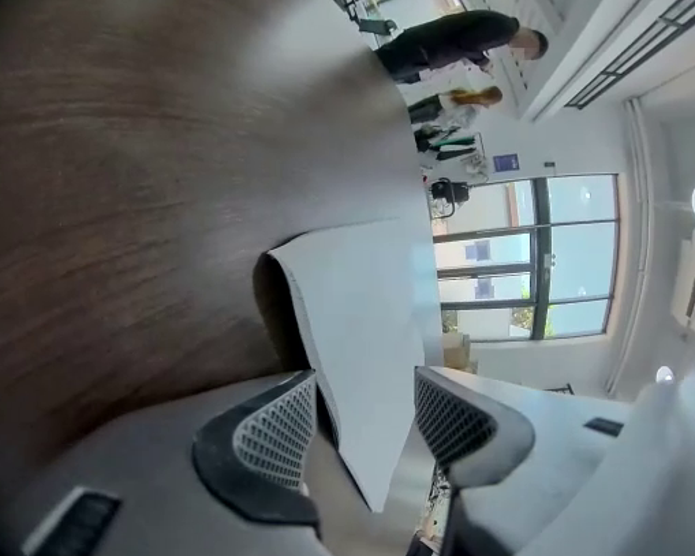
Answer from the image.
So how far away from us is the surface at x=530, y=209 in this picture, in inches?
around 113.6 inches
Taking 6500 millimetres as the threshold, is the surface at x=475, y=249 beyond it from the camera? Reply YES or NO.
NO
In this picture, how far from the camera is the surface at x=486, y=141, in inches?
around 103.9 inches
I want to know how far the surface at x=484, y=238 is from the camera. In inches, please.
around 138.2 inches
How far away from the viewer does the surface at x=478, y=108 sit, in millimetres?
around 1489 millimetres
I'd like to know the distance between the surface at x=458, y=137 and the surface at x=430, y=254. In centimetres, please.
around 338.0 centimetres
